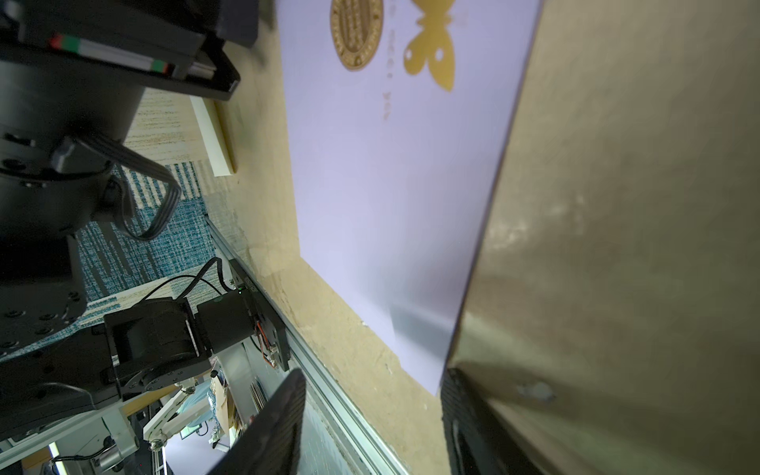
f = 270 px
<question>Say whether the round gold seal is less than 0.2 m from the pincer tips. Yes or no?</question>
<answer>Yes</answer>
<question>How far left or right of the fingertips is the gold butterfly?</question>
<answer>Right: 0.013 m</answer>
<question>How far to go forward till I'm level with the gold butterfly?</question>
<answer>0.014 m</answer>
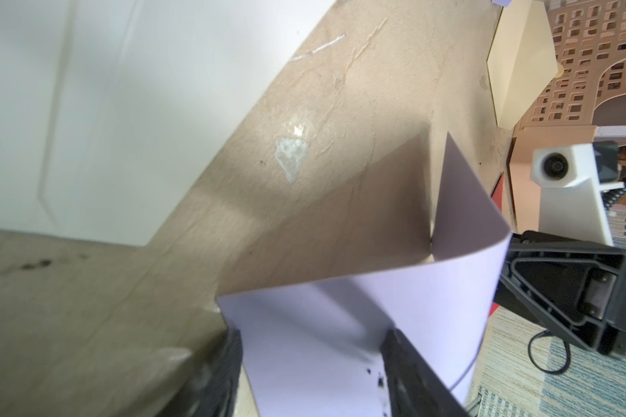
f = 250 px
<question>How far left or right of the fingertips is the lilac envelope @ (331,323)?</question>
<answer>Right: 0.005 m</answer>
